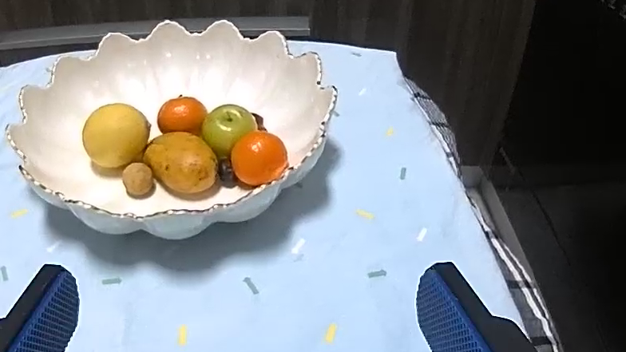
Q1. Please estimate how far the yellow lemon at (x=116, y=135) lies from the mango at (x=181, y=164).
a. 13.7 centimeters
b. 28.7 centimeters
c. 6.5 centimeters
A1. c

Q2. What's the actual width across the mango at (x=181, y=164)?
a. 46.4 centimeters
b. 24.1 centimeters
c. 6.5 centimeters
d. 12.5 centimeters
A2. c

Q3. How far is the green apple at (x=227, y=128) from the white scalloped bowl at (x=175, y=63)?
a. 10.2 centimeters
b. 14.9 centimeters
A3. b

Q4. Measure the dark berry at (x=227, y=172) to the small brown fruit at (x=139, y=181), straight line.
a. 3.5 centimeters
b. 0.8 centimeters
c. 1.7 centimeters
d. 7.3 centimeters
A4. d

